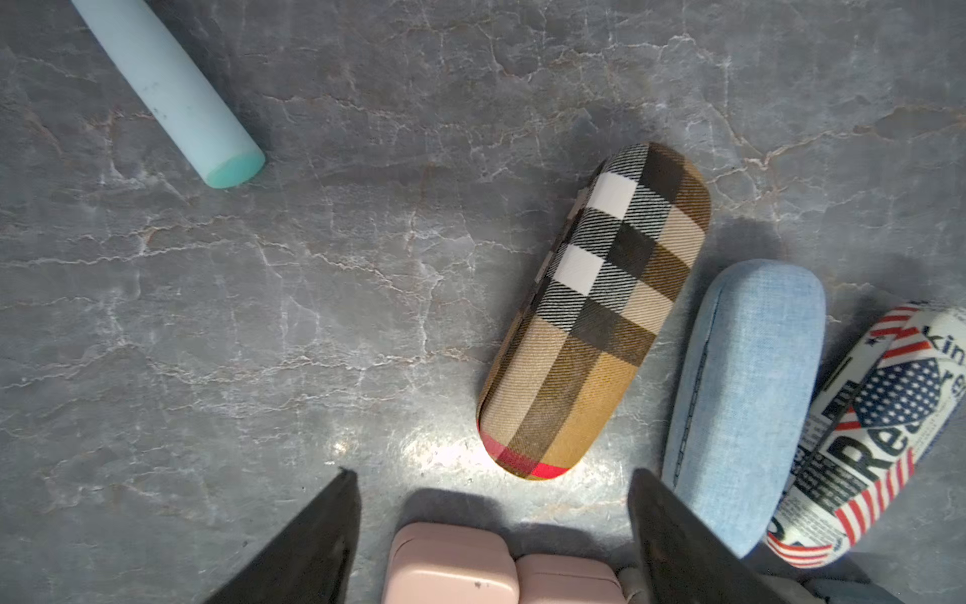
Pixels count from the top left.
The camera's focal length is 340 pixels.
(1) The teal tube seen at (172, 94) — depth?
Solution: Roughly 130 mm from the viewpoint.
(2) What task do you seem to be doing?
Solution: Probably picking up or sorting cases
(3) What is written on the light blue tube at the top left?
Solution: Nothing; it has no visible writing.
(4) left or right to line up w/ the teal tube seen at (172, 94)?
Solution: Going by the photo, left.
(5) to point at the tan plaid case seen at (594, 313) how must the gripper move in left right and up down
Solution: You'd go 47 mm right and 16 mm up.
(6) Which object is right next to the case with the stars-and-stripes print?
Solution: The plain denim-blue case is right next to it.
